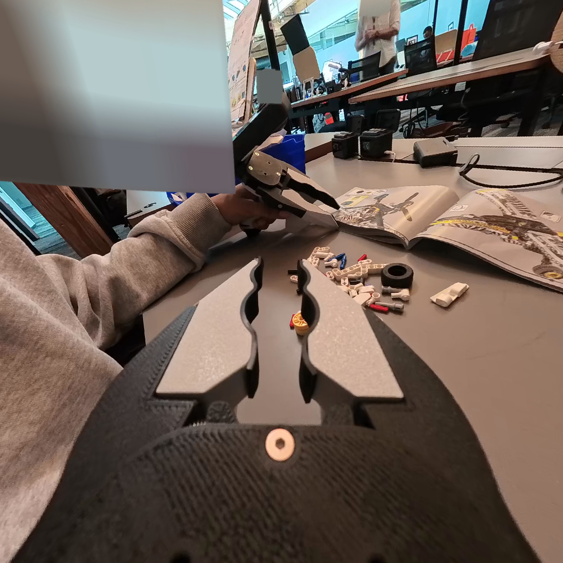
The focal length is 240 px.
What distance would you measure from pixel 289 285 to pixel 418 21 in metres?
7.472

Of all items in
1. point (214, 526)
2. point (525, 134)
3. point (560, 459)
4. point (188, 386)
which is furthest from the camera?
point (525, 134)

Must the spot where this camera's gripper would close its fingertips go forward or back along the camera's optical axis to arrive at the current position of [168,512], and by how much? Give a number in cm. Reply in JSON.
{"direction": "back", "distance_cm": 11.2}

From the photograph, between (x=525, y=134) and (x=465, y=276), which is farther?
(x=525, y=134)

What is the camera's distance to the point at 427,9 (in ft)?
15.084

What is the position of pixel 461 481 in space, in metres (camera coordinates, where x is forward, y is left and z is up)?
(0.048, -0.037, -0.041)

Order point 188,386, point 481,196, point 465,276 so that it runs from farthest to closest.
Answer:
point 481,196
point 465,276
point 188,386

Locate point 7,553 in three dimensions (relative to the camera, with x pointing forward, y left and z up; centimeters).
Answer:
(12.0, 13.9, -13.8)

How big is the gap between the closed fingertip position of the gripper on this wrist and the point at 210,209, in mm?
237

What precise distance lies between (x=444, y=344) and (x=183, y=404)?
0.641 ft

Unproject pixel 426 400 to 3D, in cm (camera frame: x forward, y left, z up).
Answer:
(6.2, -3.8, -3.1)

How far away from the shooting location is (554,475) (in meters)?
0.118

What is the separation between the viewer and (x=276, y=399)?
18.1cm

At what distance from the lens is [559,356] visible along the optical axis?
0.157 meters

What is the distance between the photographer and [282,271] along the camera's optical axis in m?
0.313

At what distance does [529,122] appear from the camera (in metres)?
1.402

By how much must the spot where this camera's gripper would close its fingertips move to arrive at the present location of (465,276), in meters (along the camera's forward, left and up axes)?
(0.078, -0.180, -0.009)

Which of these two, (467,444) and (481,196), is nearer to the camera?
(467,444)

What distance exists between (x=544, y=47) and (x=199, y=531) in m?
1.786

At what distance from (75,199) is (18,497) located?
1816 mm

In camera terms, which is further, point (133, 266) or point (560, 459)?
point (133, 266)

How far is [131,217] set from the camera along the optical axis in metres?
0.593

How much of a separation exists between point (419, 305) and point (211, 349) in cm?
20.6

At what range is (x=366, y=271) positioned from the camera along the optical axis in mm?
258

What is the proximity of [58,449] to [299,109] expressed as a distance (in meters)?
3.258

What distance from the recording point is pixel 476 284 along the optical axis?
21.9 cm

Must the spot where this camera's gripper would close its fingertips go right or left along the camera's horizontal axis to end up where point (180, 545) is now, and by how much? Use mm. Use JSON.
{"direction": "left", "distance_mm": 16}
